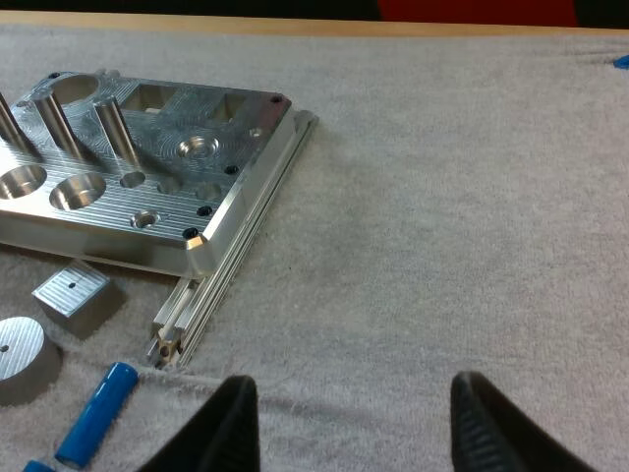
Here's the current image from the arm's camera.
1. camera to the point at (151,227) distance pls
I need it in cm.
40.2 cm
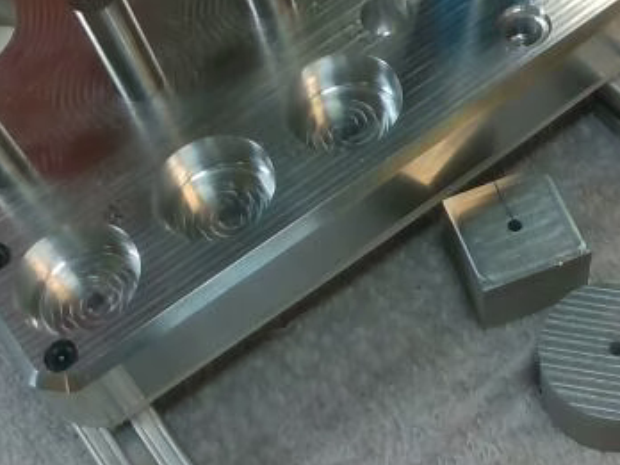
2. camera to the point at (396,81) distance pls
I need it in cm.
36.9 cm
